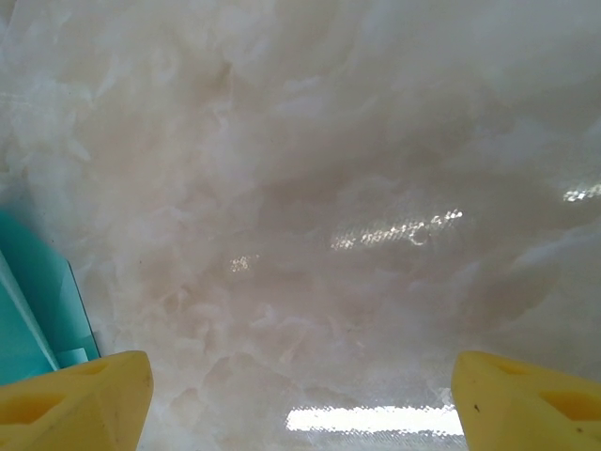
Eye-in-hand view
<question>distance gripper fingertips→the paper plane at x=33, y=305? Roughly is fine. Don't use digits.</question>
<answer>Seventeen centimetres</answer>
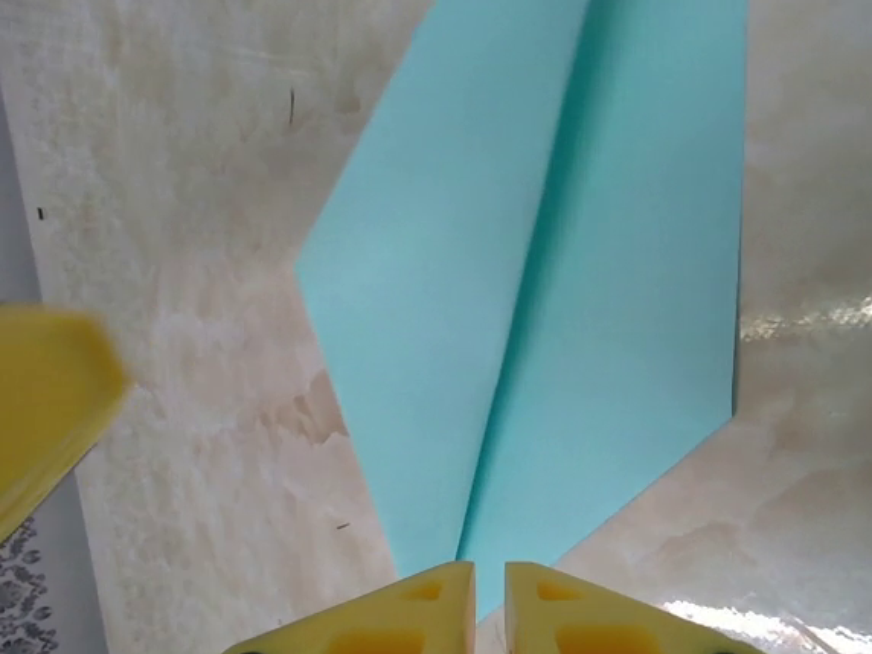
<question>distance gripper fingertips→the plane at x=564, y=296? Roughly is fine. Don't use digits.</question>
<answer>Seven centimetres</answer>
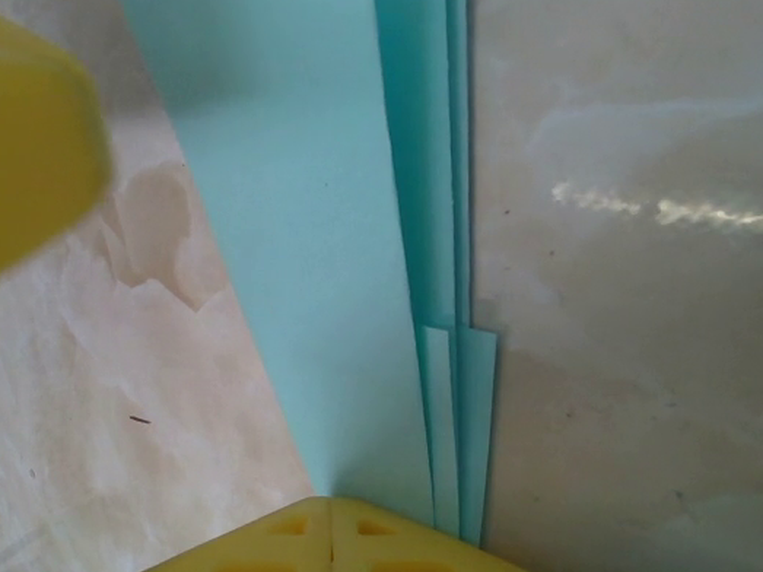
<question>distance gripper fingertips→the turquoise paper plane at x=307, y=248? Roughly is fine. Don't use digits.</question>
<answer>Five centimetres</answer>
